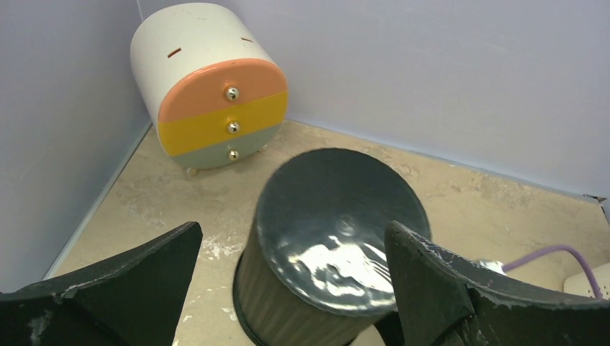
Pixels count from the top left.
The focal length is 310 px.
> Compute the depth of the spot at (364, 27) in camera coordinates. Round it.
approx. 0.56 m
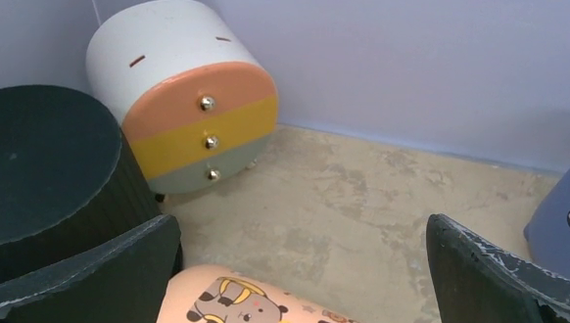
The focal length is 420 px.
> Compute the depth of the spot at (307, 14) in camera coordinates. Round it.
approx. 0.65 m
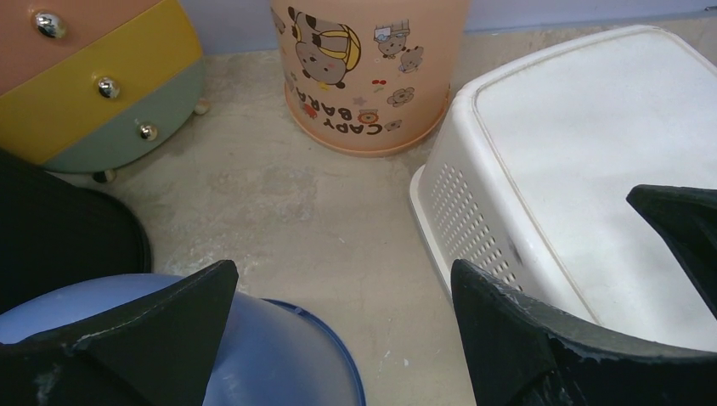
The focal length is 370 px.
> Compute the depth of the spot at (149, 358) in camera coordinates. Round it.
approx. 0.09 m
